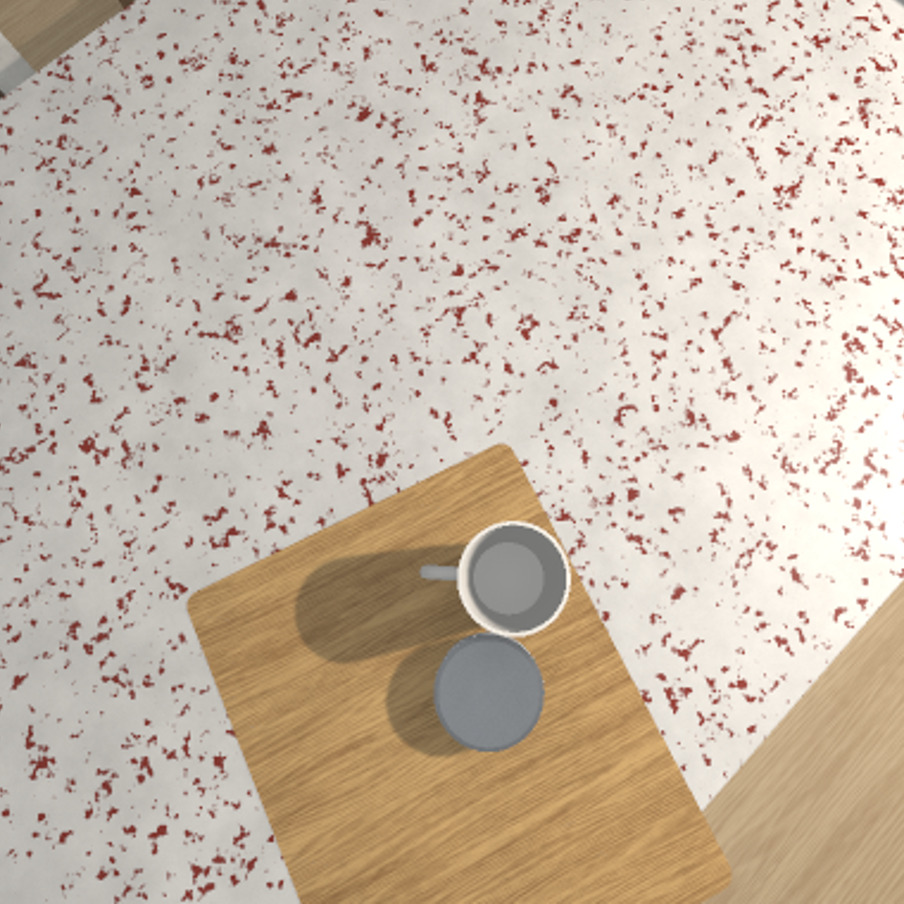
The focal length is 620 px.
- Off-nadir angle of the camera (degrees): 12°
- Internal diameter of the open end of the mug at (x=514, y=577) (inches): 3 inches
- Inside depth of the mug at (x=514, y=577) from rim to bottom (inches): 4 inches
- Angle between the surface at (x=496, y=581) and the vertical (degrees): 90°
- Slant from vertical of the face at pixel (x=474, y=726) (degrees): 90°
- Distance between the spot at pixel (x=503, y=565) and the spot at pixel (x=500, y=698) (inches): 4 inches
